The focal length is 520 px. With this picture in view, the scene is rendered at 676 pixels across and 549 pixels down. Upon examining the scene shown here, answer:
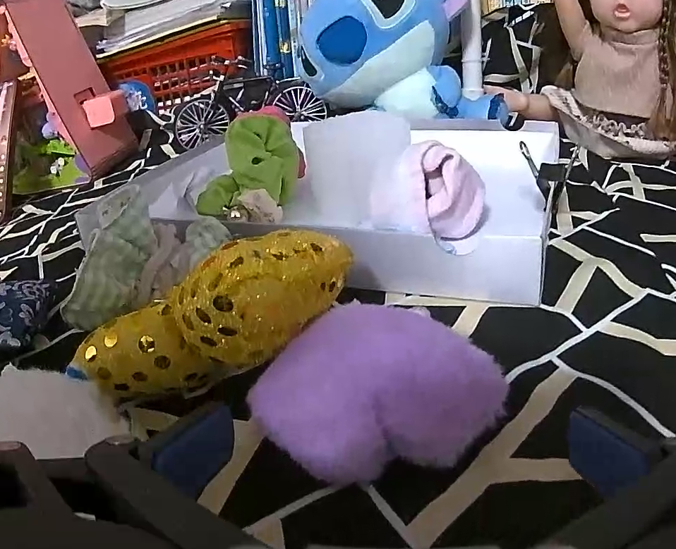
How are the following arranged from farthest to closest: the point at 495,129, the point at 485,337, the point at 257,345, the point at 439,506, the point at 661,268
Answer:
the point at 495,129
the point at 661,268
the point at 485,337
the point at 257,345
the point at 439,506

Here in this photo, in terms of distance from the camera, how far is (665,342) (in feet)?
0.628

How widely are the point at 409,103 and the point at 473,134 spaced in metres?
0.066

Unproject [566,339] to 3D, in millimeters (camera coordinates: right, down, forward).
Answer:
(96, 28, 207)

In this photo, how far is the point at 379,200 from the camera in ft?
0.865

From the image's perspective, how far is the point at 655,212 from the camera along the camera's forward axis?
298 mm

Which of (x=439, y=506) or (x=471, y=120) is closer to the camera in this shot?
(x=439, y=506)

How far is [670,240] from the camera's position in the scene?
265mm

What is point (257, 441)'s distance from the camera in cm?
18.2

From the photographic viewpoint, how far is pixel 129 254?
22.4 centimetres

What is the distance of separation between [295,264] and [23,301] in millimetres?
189

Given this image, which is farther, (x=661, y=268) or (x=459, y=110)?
(x=459, y=110)

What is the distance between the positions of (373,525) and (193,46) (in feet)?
1.897

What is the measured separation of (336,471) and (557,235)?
20.7 centimetres

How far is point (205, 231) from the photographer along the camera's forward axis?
0.835 ft

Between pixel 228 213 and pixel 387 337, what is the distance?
212 millimetres

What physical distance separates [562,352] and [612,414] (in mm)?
40

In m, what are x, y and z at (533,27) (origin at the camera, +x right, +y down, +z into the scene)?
(0.191, -0.254, 0.467)

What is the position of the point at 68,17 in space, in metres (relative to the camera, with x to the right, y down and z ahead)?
(-0.353, -0.322, 0.548)

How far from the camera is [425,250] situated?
0.775ft

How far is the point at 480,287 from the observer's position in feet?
0.768

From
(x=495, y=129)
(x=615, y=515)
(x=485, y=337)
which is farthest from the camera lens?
(x=495, y=129)

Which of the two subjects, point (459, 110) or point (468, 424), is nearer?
point (468, 424)
